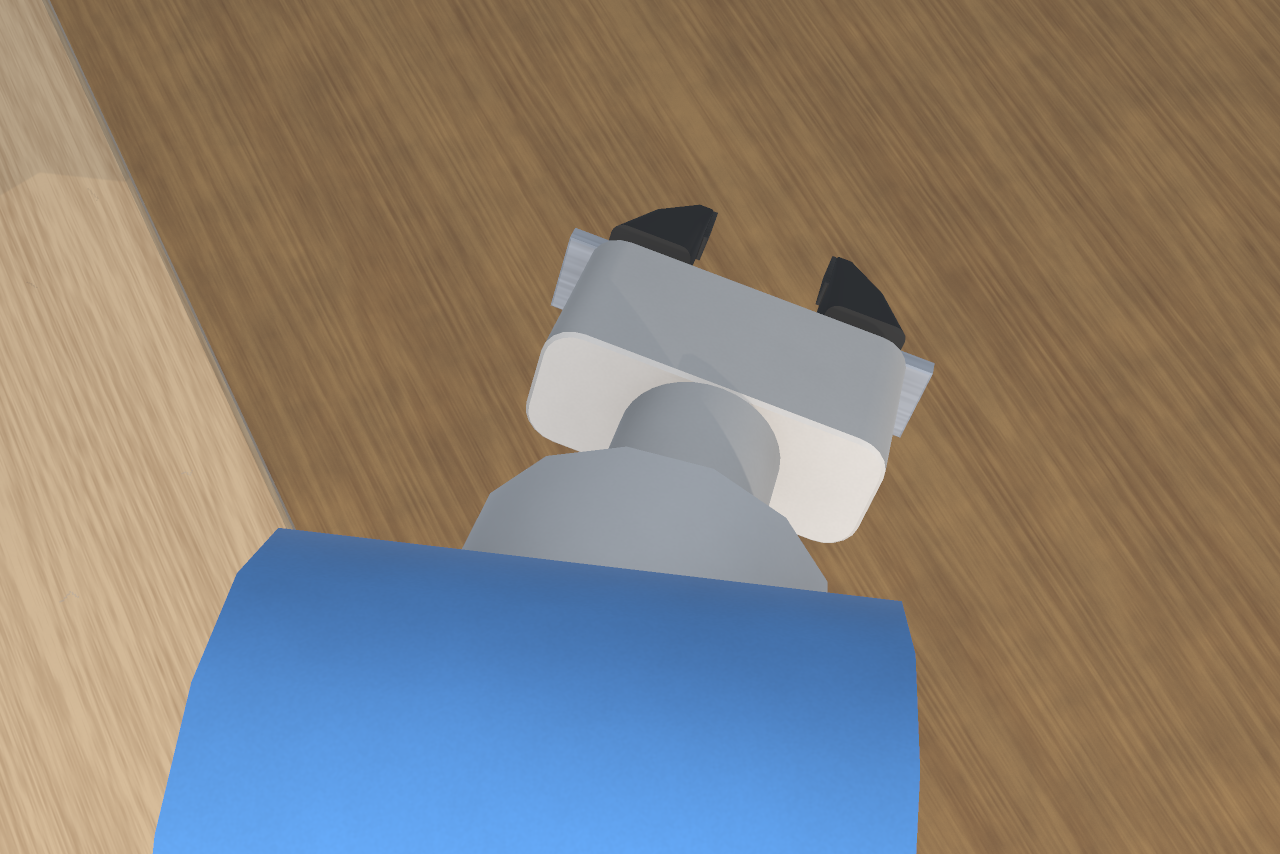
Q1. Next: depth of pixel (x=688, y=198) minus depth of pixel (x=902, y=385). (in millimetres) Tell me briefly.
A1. About 1119 millimetres further away.

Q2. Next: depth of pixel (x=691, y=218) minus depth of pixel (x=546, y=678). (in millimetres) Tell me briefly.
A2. About 184 millimetres further away.

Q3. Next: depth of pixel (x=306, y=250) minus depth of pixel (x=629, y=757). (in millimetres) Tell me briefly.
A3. About 1264 millimetres further away.

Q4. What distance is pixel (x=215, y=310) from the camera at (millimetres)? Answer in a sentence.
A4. It's about 1477 millimetres away.

